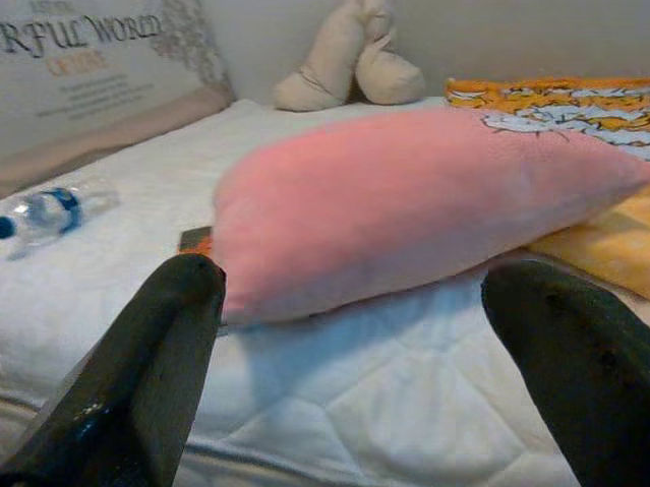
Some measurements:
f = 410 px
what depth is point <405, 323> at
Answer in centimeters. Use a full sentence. Point <405, 323> is at a depth of 35.6 centimeters.
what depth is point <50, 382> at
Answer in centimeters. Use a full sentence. Point <50, 382> is at a depth of 40.1 centimeters.
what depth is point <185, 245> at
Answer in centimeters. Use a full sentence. Point <185, 245> is at a depth of 51.6 centimeters.
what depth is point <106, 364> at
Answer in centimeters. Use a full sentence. Point <106, 364> is at a depth of 6.0 centimeters.
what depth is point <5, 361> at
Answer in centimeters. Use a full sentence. Point <5, 361> is at a depth of 42.2 centimeters.
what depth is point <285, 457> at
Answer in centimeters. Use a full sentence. Point <285, 457> is at a depth of 32.3 centimeters.
